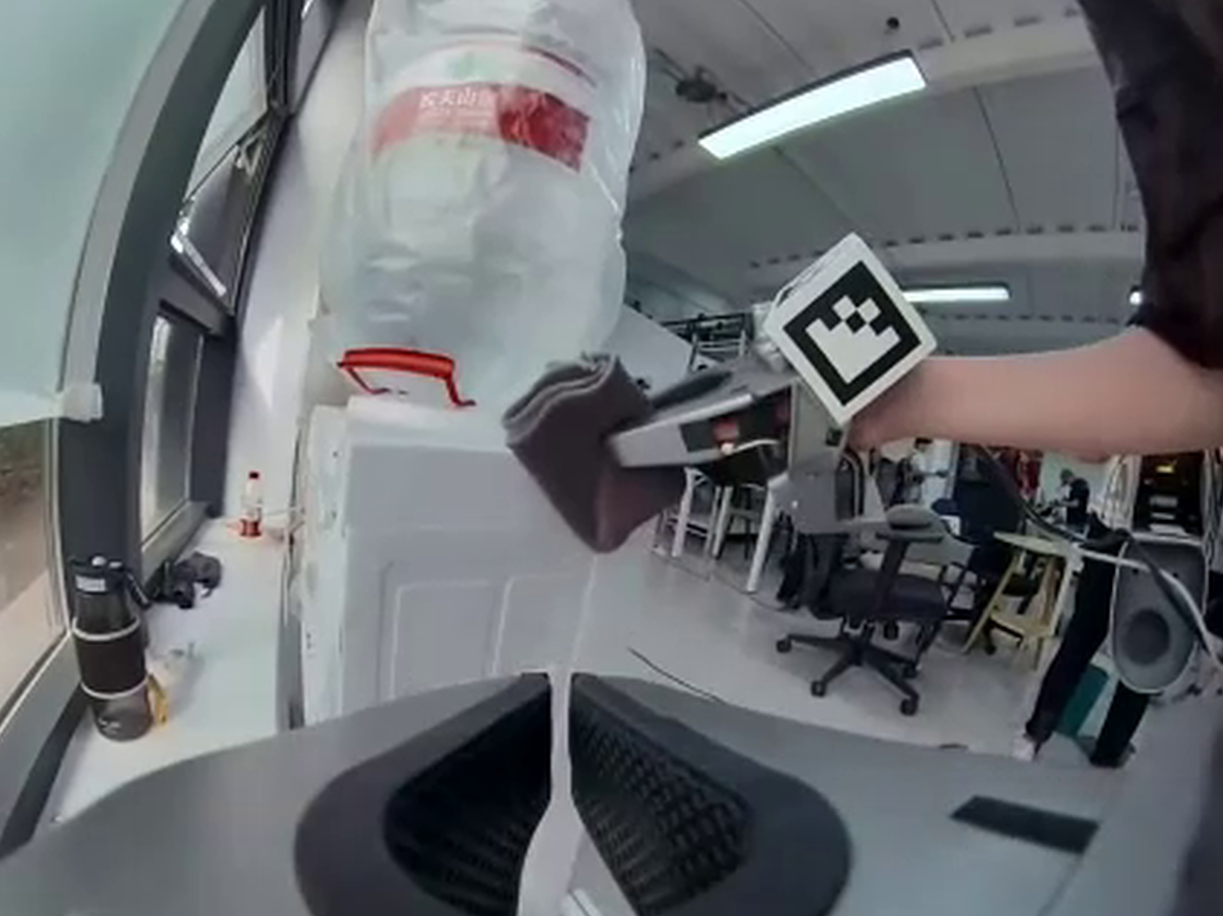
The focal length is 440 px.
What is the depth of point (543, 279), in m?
0.327
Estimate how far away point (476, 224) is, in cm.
29.2
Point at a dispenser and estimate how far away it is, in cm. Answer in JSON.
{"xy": [418, 552], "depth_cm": 26.9}
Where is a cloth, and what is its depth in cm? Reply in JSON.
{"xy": [575, 450], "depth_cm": 26.9}
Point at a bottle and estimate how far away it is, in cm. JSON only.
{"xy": [491, 146], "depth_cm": 28.5}
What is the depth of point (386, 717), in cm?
8.2
